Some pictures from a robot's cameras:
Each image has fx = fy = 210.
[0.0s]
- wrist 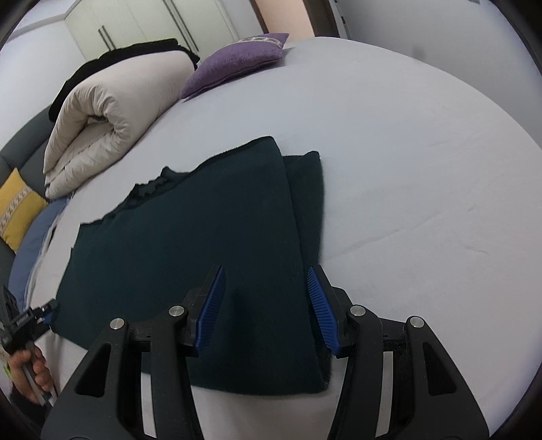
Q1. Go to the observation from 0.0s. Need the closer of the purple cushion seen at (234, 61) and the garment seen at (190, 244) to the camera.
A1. the garment

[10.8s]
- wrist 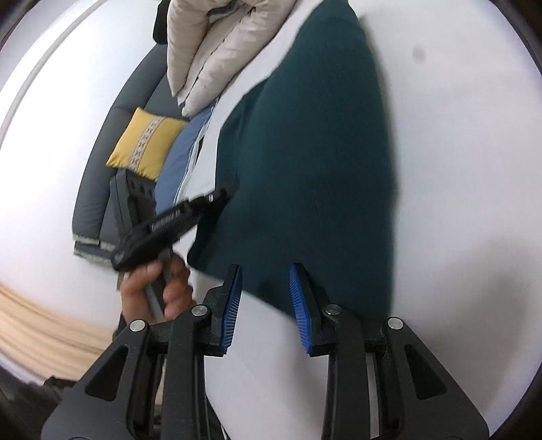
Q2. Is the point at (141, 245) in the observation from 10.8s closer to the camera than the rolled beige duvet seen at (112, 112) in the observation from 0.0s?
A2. yes

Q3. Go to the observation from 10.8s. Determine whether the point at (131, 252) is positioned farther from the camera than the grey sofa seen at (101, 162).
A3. no

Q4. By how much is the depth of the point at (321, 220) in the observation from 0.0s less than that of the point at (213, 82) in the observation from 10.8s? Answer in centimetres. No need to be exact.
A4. 41 cm

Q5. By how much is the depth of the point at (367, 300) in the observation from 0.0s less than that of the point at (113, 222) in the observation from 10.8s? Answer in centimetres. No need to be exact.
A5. 100 cm

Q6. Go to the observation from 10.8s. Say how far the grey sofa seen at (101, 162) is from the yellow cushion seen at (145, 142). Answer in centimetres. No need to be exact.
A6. 37 cm

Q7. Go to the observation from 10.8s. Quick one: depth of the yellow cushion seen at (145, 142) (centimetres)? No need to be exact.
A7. 99 cm

